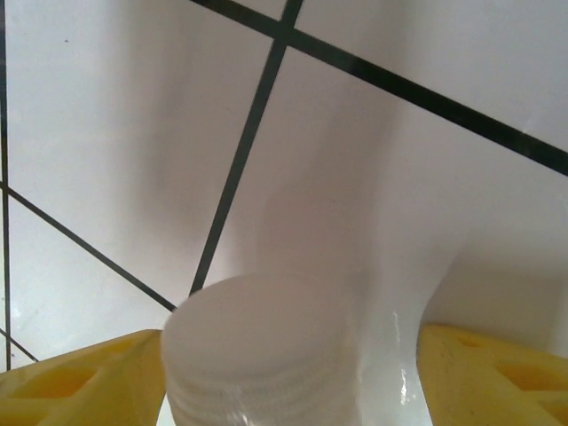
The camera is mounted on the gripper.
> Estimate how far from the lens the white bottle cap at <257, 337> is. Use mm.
Around 98 mm.
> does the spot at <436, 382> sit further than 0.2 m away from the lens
No
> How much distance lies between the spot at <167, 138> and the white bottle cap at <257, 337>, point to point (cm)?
That's roughly 6.4 cm.
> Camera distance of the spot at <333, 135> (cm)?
That's 8.5 cm.
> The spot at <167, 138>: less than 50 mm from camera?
No
